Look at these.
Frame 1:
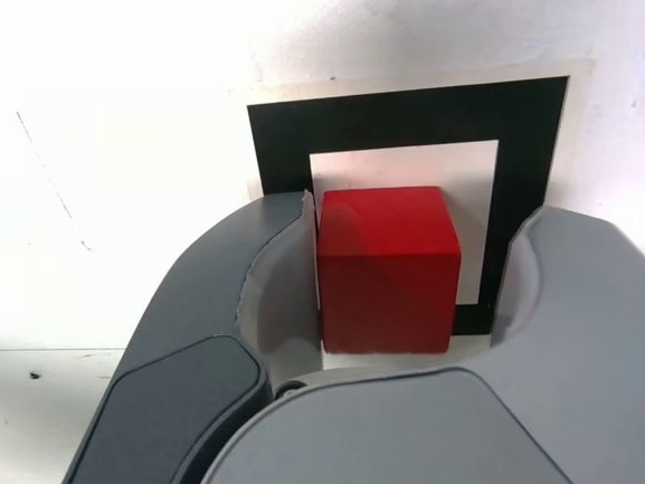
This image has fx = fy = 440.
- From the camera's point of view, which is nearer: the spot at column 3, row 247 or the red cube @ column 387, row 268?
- the red cube @ column 387, row 268
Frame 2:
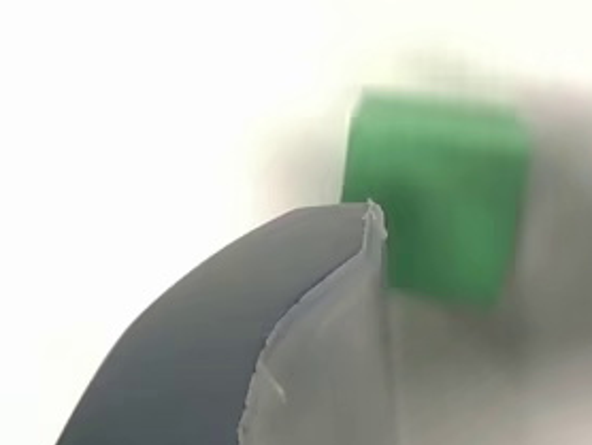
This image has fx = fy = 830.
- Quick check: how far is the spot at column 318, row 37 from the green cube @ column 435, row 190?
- 0.055 m
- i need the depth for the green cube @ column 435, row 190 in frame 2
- 0.191 m
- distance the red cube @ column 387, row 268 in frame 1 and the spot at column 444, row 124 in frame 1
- 0.052 m
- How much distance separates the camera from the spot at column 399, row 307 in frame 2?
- 0.238 m
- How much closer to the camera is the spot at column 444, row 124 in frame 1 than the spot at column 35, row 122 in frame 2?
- 0.099 m
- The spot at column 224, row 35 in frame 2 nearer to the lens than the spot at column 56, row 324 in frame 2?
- yep
